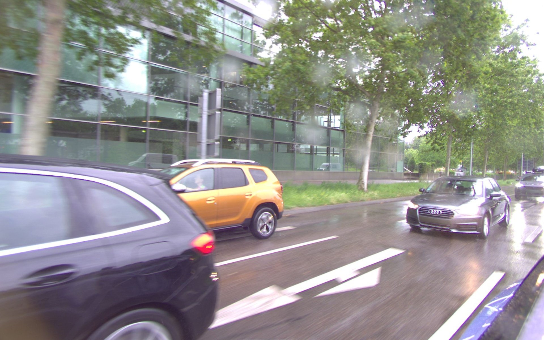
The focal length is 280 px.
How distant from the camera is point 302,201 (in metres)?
11.0

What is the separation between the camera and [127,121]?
16.6 metres

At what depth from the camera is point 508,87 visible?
23.8 meters

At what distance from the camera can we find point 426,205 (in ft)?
22.5

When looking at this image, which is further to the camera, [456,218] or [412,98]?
[412,98]

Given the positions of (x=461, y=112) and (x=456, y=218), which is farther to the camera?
(x=461, y=112)

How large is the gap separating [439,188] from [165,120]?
83.7ft

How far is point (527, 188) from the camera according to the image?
55.5 ft

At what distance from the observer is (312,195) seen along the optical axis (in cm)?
1237

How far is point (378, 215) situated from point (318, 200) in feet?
8.28

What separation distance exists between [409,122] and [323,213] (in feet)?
61.8

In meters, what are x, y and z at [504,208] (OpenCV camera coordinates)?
(6.35, 1.08, 7.56)

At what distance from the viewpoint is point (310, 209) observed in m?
10.5

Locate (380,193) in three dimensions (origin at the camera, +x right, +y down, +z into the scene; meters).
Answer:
(6.27, 1.43, 15.68)

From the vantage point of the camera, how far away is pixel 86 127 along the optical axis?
15.3 m

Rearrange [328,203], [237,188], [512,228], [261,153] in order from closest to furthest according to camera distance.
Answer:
1. [237,188]
2. [512,228]
3. [328,203]
4. [261,153]

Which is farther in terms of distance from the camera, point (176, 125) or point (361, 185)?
point (176, 125)

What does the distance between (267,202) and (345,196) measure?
284 inches

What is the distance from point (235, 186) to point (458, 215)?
5009 millimetres

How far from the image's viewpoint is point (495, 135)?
34833 mm

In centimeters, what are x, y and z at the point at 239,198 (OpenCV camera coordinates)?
(-58, 61, 565)

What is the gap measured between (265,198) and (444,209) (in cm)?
424

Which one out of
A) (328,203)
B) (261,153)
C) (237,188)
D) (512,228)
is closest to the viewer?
(237,188)
